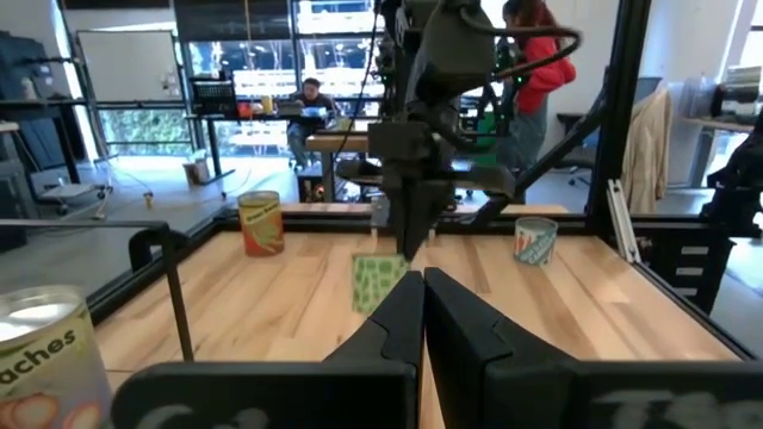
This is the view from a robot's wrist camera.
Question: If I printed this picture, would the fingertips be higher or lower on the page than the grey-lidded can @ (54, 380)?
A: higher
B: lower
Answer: A

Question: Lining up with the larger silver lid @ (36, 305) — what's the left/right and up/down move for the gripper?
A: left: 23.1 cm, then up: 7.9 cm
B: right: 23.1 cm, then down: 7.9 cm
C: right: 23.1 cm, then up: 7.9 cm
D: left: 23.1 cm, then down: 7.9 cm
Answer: D

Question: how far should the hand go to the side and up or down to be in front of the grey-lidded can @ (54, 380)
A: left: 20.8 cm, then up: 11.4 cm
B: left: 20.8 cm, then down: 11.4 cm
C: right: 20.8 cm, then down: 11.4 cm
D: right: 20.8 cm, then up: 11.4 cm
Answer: B

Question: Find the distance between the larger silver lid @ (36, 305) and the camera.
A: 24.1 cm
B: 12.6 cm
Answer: A

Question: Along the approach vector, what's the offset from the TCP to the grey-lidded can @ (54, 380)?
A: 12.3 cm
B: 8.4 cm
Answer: B

